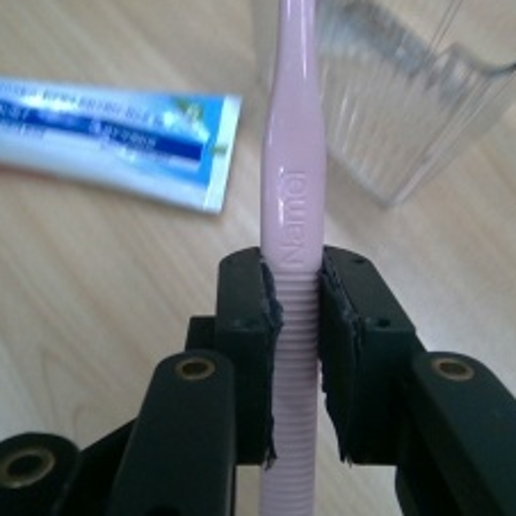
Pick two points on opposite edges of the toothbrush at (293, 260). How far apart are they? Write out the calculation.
Physical size ≈ 1.1 cm
Edges: (263, 260), (320, 260)
Size in the image = 320 - 263 = 57 px
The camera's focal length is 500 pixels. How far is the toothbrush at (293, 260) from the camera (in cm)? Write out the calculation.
Depth = focal length * physical size / size in the image = 500 * 1.1 / 57 = 9.6 cm
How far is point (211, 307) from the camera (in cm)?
21.9
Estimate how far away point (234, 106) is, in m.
0.24
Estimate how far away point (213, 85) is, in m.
0.25
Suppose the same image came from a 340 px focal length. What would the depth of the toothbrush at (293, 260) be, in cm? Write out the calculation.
Depth = focal length * physical size / size in the image = 340 * 1.1 / 57 = 6.6 cm
